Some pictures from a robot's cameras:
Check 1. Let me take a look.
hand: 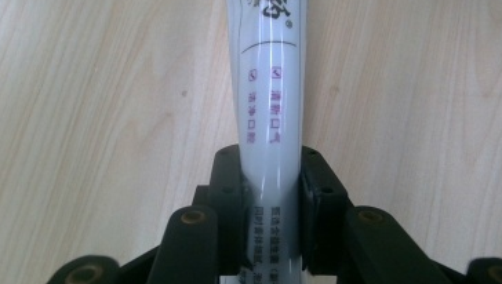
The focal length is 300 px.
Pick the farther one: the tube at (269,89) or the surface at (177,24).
The surface at (177,24)
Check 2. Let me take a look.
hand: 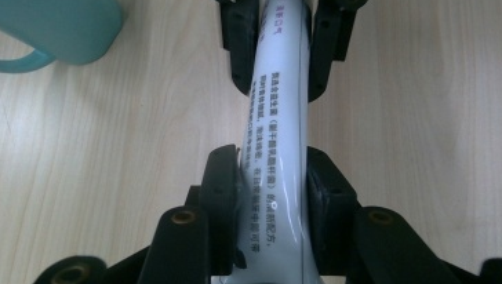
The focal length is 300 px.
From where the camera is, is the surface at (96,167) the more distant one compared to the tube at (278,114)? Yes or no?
Yes
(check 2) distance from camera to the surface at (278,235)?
7.8 cm
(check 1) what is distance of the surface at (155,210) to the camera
16.5 cm
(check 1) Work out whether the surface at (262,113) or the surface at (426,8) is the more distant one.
The surface at (426,8)
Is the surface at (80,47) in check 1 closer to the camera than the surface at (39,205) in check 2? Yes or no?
Yes
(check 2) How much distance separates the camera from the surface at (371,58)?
21.0 cm
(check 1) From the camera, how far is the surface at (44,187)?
16.6 cm
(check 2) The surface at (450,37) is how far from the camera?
20.5 cm
